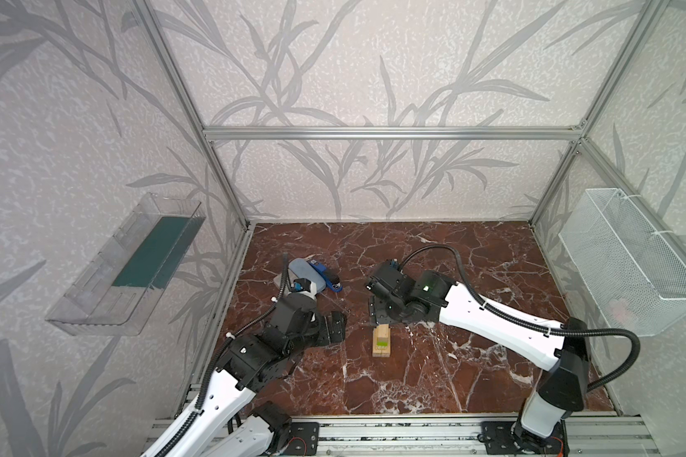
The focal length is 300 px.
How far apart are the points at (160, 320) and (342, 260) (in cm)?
56.9
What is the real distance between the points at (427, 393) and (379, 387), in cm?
13.0
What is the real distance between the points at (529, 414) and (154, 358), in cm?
89.9
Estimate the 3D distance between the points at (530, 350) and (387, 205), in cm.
85.8
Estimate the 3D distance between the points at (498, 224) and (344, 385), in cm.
85.7
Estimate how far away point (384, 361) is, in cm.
88.0
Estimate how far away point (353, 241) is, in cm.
118.0
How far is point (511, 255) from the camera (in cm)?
113.8
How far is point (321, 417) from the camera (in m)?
0.797
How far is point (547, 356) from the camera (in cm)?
44.5
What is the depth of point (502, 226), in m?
1.239
